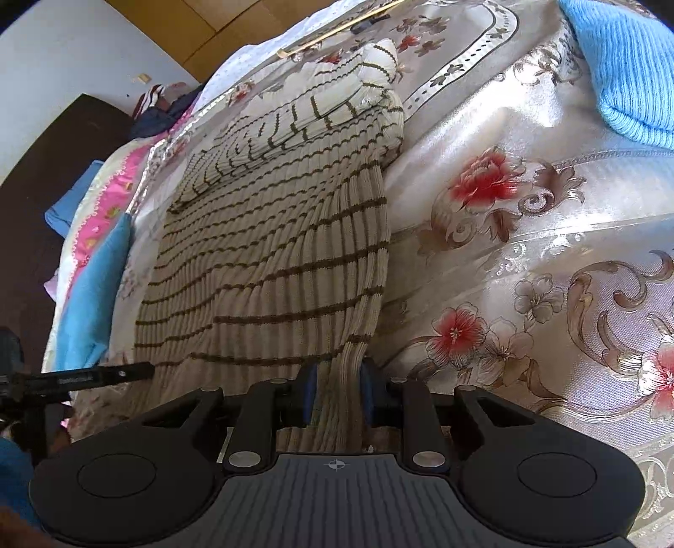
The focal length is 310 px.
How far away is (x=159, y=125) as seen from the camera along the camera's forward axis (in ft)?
3.542

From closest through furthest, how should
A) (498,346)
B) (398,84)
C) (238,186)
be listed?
(498,346)
(398,84)
(238,186)

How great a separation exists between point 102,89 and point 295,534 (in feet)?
7.345

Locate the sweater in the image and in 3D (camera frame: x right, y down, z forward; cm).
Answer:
(269, 252), at (-5.1, -2.9, 23.5)

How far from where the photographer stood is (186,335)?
0.862ft

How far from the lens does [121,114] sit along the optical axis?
1.222 meters

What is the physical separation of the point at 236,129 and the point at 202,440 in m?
0.513

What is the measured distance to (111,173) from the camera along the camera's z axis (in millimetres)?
904

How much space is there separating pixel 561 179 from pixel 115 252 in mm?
695

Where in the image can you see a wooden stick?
(337, 30)

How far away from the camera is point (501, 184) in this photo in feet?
0.489

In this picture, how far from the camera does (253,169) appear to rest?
0.359 m

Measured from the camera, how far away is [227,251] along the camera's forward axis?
0.278 meters

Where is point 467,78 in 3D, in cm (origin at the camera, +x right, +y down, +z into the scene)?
(11.9, -19.3, 22.0)

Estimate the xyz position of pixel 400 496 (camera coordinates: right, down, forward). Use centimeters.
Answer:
(1.1, 3.7, 4.7)

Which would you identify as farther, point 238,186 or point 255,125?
point 255,125

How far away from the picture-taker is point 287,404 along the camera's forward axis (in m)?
0.086

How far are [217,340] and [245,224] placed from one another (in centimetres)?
12.9

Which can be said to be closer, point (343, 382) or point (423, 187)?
point (343, 382)
